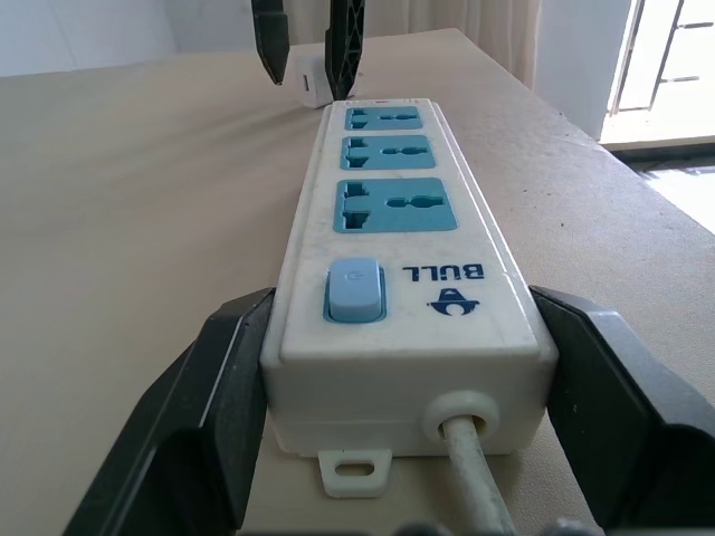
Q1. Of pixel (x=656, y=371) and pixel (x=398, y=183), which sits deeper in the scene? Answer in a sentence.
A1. It's pixel (x=398, y=183).

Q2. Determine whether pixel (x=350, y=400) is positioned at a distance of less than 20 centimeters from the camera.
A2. yes

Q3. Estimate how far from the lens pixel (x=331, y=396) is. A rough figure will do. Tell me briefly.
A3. Depth: 8 centimeters.

